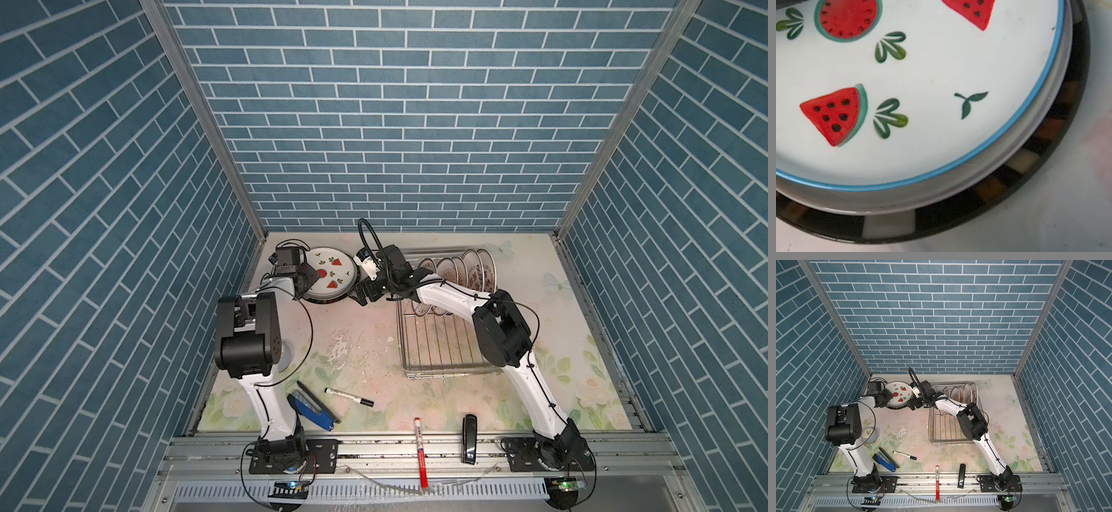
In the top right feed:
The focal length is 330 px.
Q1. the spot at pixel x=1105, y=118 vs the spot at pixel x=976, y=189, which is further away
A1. the spot at pixel x=1105, y=118

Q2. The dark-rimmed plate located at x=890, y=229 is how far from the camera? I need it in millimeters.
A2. 156mm

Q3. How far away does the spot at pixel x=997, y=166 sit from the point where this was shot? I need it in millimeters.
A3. 168mm

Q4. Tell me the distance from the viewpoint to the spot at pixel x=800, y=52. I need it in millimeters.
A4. 188mm

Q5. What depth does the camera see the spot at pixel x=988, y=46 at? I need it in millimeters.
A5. 189mm

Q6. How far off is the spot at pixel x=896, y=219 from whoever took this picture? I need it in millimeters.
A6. 159mm

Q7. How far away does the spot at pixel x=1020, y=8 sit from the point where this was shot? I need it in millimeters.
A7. 192mm

